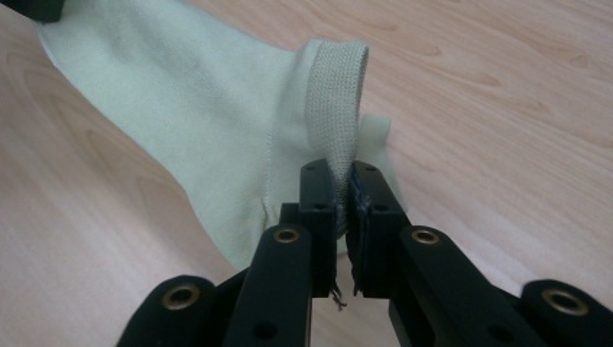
Please tell me whether point (402, 44) or the ribbed cuff seen at (333, 109) is farther from the camera.
(A) point (402, 44)
(B) the ribbed cuff seen at (333, 109)

A

What's the camera depth reading for point (558, 29)?
(A) 16 cm
(B) 43 cm
(C) 72 cm
(D) 26 cm

D

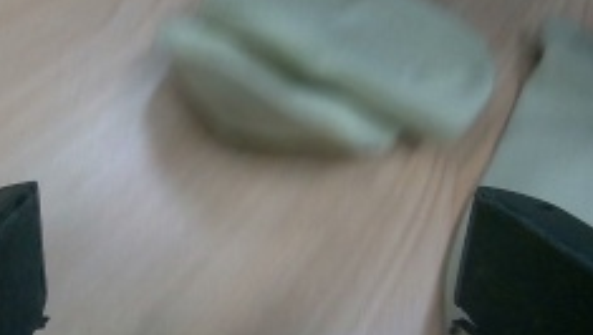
Please tell me whether point (288, 212) or point (510, 134) is farther from the camera.
(A) point (510, 134)
(B) point (288, 212)

A

What's the camera depth reading for the folded sock seen at (324, 69)?
(A) 30 cm
(B) 18 cm
(C) 11 cm

B

